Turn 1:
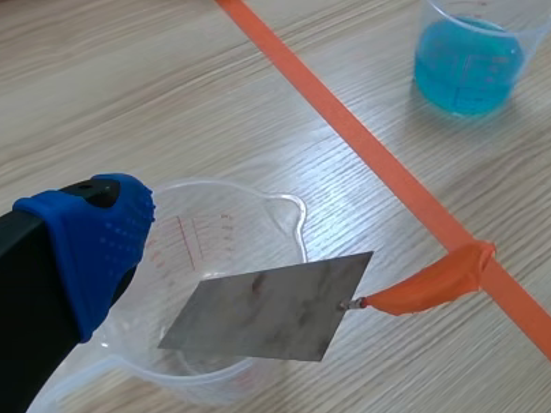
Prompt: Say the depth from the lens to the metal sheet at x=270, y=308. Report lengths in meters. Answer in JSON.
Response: {"value_m": 0.224}

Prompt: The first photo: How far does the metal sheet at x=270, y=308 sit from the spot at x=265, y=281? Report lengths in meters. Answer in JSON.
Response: {"value_m": 0.023}

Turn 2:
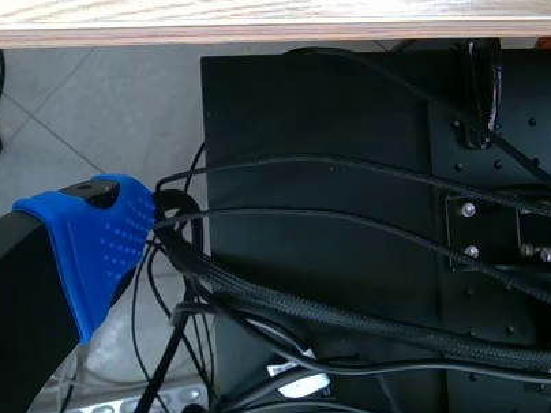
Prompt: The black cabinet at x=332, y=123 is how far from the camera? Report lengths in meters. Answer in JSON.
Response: {"value_m": 0.382}

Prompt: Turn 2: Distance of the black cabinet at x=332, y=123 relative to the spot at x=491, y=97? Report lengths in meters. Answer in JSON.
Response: {"value_m": 0.112}

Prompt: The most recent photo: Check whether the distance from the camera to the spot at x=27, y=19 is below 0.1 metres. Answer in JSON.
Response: {"value": false}

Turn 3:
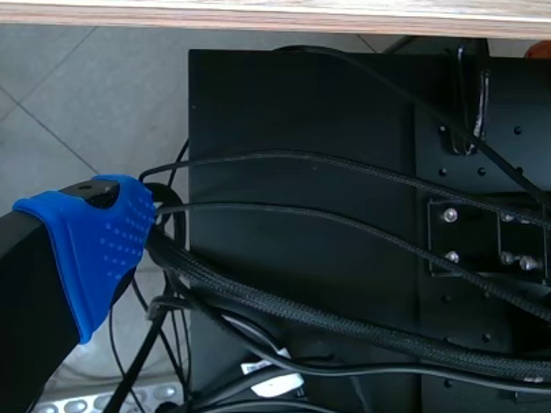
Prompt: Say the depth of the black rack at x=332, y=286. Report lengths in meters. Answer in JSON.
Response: {"value_m": 0.381}

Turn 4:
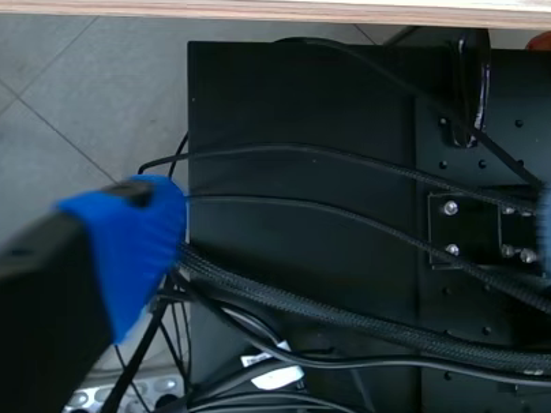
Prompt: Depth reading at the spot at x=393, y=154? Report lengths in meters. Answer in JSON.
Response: {"value_m": 0.381}

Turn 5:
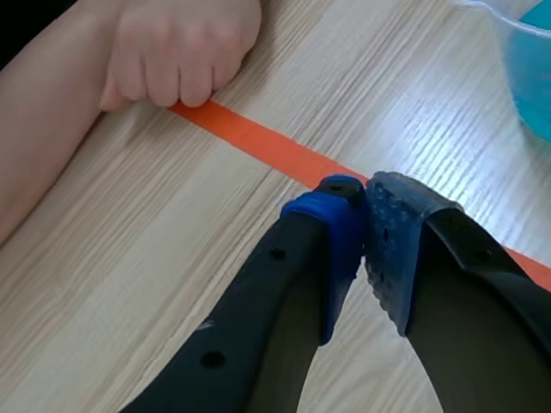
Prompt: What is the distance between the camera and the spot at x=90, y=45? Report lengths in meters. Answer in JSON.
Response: {"value_m": 0.368}

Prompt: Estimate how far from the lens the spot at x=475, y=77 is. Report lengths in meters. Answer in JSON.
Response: {"value_m": 0.274}

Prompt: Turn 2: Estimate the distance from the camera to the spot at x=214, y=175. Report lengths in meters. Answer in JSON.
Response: {"value_m": 0.380}

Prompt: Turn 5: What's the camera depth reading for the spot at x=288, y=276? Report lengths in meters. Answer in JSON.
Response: {"value_m": 0.082}

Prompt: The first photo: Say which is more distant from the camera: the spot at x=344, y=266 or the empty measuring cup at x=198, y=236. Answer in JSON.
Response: {"value": "empty measuring cup at x=198, y=236"}

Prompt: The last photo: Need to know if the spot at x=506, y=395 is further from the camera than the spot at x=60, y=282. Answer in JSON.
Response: {"value": false}

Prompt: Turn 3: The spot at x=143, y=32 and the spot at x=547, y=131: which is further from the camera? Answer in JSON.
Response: {"value": "spot at x=143, y=32"}

